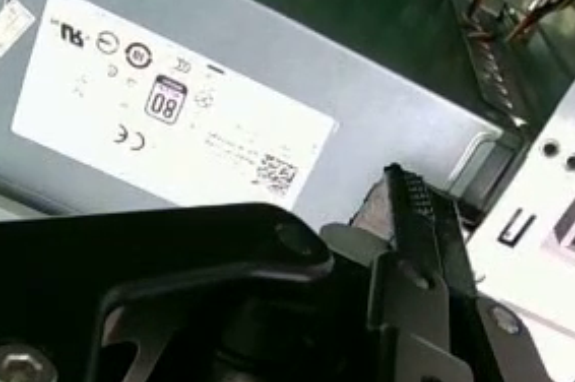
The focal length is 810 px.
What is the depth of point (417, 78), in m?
0.208
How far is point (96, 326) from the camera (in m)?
0.083
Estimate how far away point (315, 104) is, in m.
0.209
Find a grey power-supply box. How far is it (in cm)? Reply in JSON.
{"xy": [185, 43], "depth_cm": 20.2}
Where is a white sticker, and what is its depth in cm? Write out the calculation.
Position in the image: (118, 100)
Edge pixels: (31, 58), (304, 185)
Size in the image = sqrt((304 - 31)^2 + (185 - 58)^2) = 301 px
Physical size: about 7.7 cm
Depth = focal length * physical size / size in the image = 810 * 7.7 / 301 = 20.7 cm
